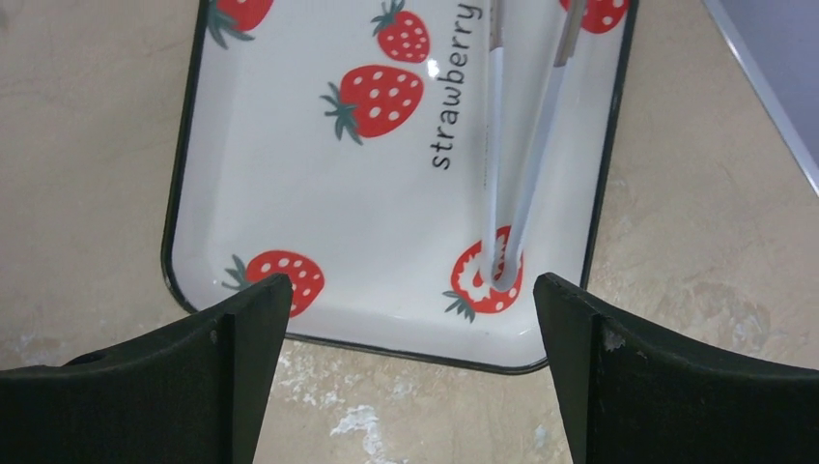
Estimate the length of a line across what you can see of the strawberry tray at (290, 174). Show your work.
True size ≈ 26.5 cm
Opposite edges: (181, 125), (604, 192)
Size in the image = √((604 - 181)² + (192 - 125)²) = 428 px
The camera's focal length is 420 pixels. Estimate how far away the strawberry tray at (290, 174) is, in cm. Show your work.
Depth = focal length · true size / size in the image = 420 · 26.5 / 428 = 26.0 cm
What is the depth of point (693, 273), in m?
0.280
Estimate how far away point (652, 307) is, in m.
0.281
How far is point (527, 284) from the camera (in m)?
0.275
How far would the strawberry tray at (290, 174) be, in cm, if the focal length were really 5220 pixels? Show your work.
Depth = focal length · true size / size in the image = 5220 · 26.5 / 428 = 323.2 cm
